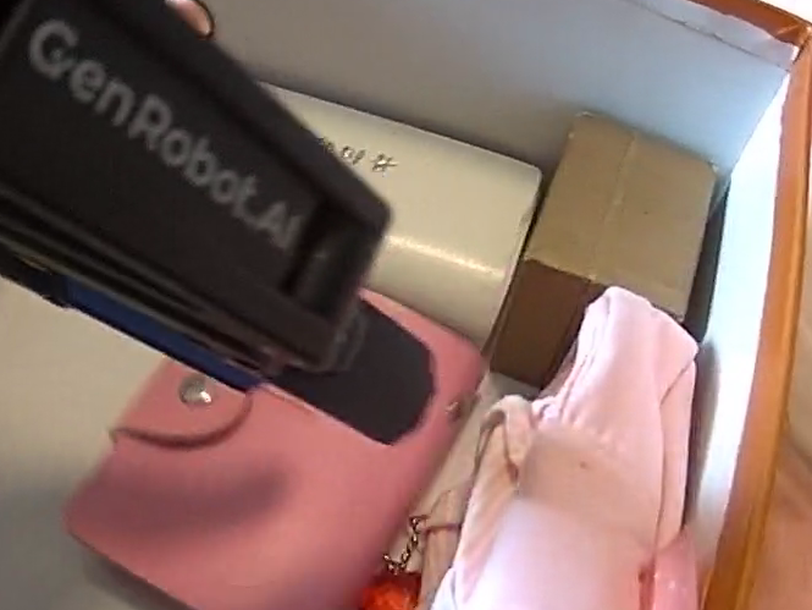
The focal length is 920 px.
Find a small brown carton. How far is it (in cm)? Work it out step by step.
Position in the image: (619, 223)
Opposite edges: (526, 237), (691, 298)
Size in the image = √((691 - 526)² + (298 - 237)²) = 176 px
True size ≈ 4.4 cm
Distance from the camera = focal length · true size / size in the image = 920 · 4.4 / 176 = 23.0 cm
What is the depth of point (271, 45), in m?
0.27
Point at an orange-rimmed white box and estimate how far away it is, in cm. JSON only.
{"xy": [790, 296], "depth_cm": 14.9}
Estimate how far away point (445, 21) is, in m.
0.23
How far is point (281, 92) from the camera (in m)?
0.28
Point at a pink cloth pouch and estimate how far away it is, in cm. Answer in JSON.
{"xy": [581, 539], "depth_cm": 15.8}
